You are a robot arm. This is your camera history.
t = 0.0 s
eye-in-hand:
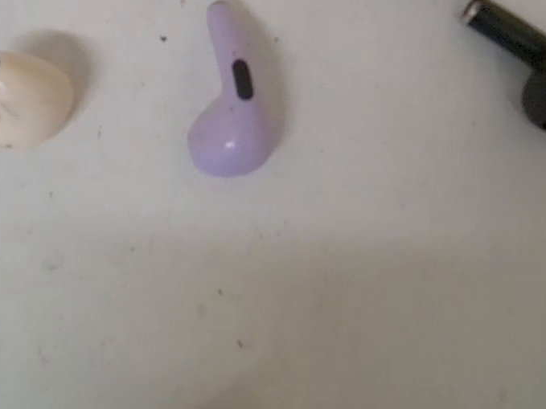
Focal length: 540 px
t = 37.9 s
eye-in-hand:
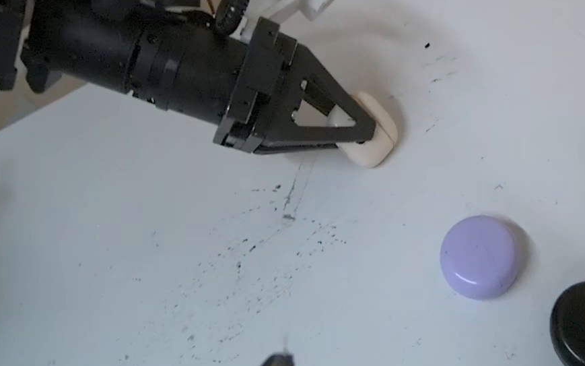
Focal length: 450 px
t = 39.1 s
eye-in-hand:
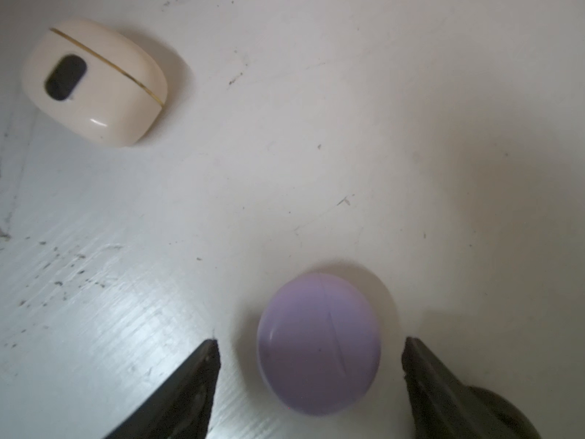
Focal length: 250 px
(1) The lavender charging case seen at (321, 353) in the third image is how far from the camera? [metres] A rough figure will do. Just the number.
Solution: 0.09
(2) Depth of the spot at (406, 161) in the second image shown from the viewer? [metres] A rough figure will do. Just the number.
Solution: 0.35
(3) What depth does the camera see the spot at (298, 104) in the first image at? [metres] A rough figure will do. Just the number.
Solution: 0.11
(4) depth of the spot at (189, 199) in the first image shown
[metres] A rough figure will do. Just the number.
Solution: 0.11
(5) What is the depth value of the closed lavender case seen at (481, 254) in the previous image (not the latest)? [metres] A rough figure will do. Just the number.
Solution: 0.26
